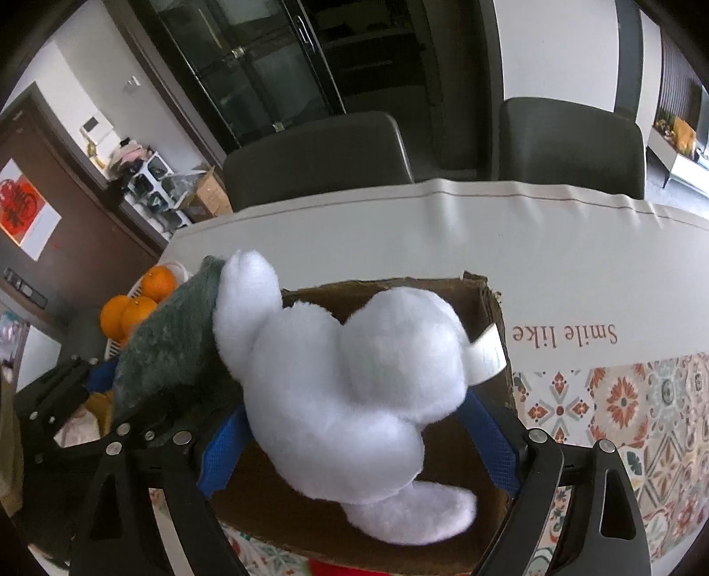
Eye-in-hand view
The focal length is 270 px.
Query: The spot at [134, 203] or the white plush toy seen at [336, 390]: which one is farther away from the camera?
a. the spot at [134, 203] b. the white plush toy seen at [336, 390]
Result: a. the spot at [134, 203]
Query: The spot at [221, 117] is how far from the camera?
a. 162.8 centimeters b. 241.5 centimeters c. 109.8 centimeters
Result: c. 109.8 centimeters
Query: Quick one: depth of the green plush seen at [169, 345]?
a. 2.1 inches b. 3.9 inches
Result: b. 3.9 inches
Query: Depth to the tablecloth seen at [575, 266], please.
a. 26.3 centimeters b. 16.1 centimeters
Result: a. 26.3 centimeters
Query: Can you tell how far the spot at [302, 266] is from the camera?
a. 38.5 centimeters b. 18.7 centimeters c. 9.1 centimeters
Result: a. 38.5 centimeters
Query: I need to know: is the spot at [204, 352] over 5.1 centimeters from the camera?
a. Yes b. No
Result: a. Yes
